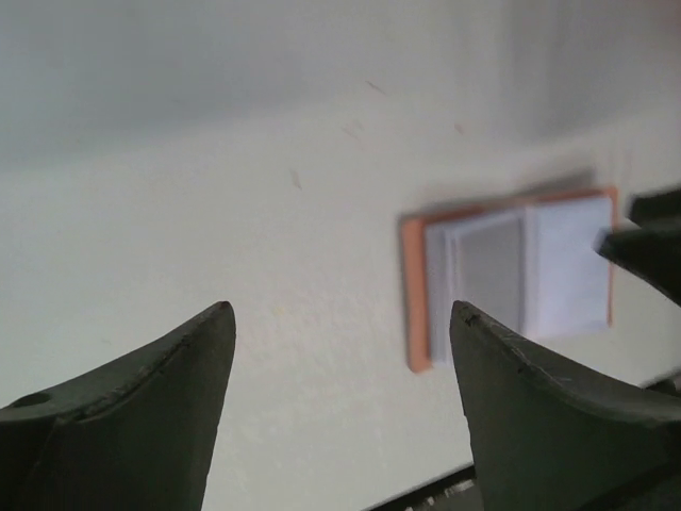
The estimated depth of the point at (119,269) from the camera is 0.225 meters.
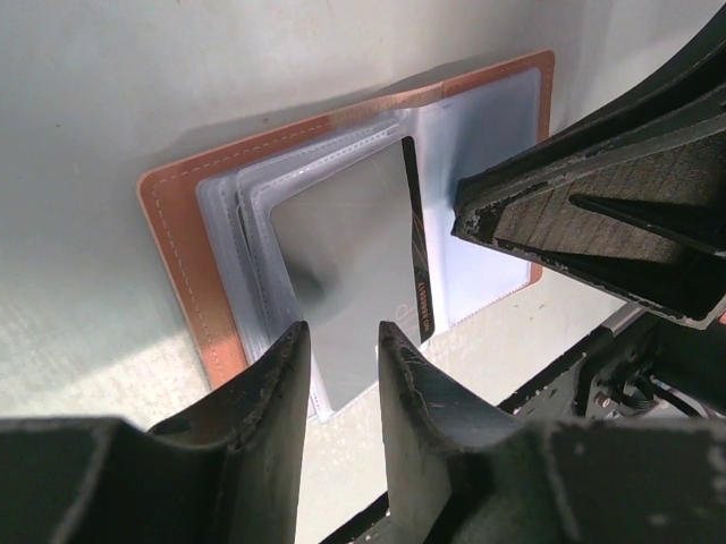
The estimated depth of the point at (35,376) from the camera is 0.125 meters.
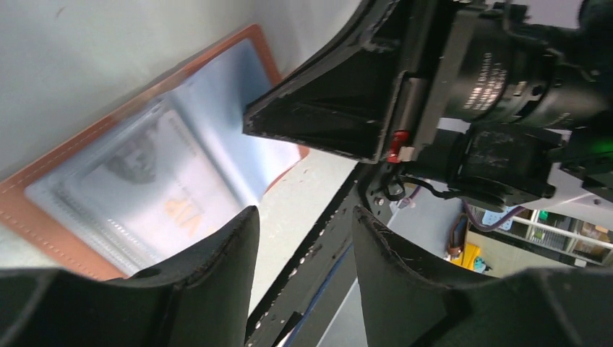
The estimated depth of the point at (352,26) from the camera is 0.166 meters.
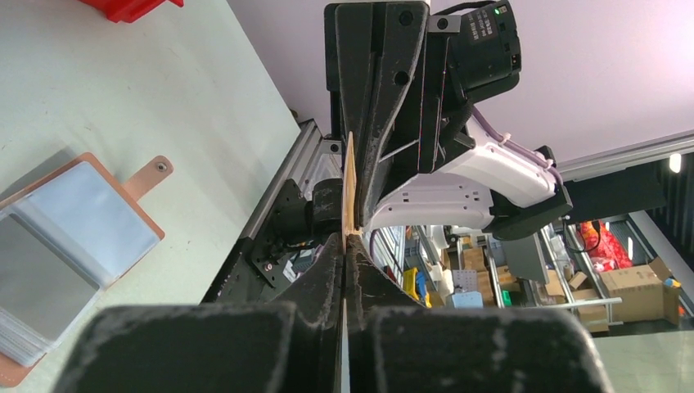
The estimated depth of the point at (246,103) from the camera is 0.587 meters.
